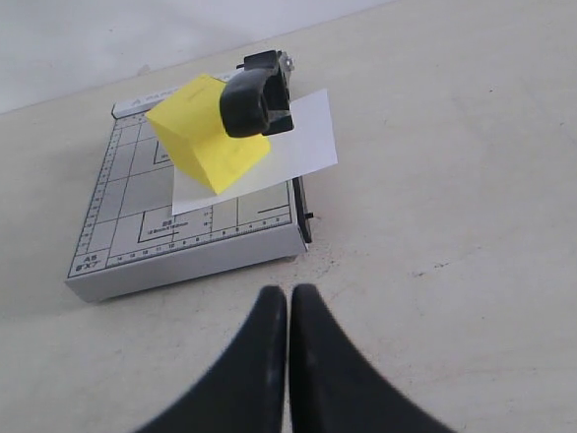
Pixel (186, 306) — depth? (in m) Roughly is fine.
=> 0.36
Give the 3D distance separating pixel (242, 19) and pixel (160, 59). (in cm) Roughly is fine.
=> 12
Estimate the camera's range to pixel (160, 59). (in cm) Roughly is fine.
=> 62
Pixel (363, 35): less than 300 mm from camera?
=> nope
